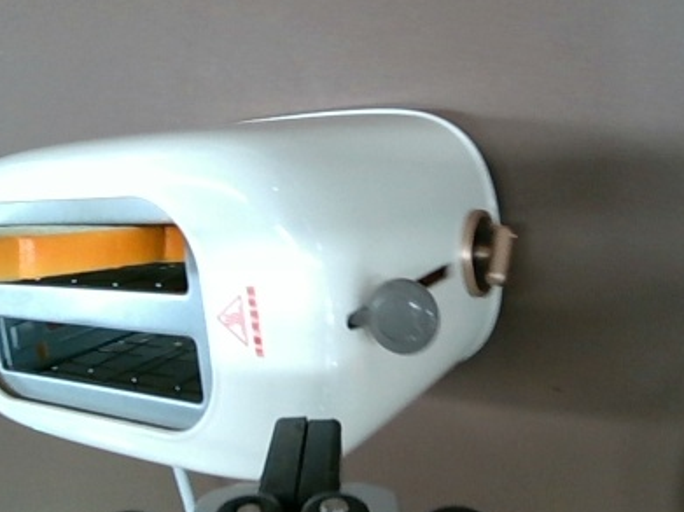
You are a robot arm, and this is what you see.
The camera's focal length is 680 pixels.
the toaster button @ <403, 317> width: 2.3 cm.
